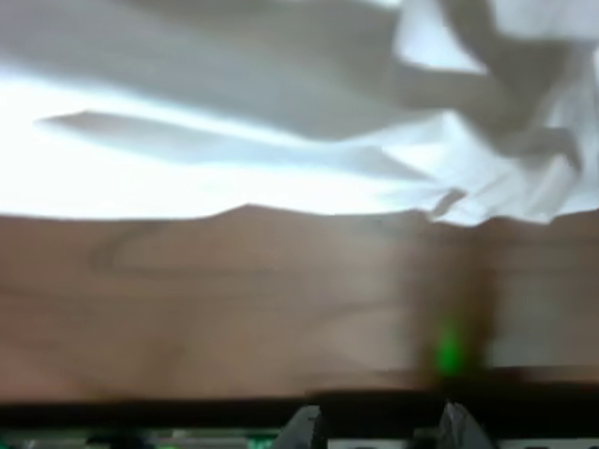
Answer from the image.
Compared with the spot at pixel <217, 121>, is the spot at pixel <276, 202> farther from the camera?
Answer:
Yes.
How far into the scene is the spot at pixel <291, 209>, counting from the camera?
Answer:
234 millimeters.
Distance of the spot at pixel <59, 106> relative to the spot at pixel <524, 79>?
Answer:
156 millimeters.
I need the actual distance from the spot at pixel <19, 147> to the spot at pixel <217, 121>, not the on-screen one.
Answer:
78 millimeters.
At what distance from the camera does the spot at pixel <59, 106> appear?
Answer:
200 millimeters.
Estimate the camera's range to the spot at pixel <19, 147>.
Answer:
218 millimeters.
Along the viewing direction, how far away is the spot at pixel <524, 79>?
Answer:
173 millimeters.
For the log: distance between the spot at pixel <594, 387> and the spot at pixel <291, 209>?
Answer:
224 millimeters.
